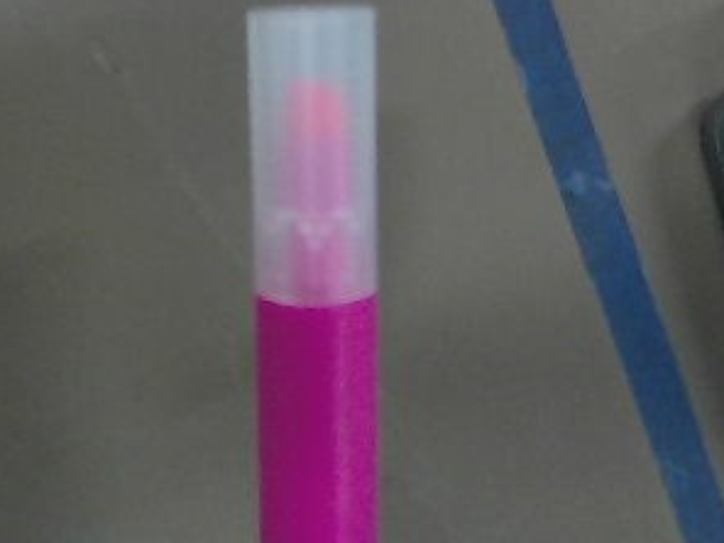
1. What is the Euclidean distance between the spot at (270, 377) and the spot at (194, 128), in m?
0.070 m.
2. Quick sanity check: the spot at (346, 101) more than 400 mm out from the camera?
No.
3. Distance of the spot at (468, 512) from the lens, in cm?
22.2 cm.
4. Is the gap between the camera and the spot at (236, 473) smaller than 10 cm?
No.
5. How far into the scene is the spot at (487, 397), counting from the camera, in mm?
219 mm.
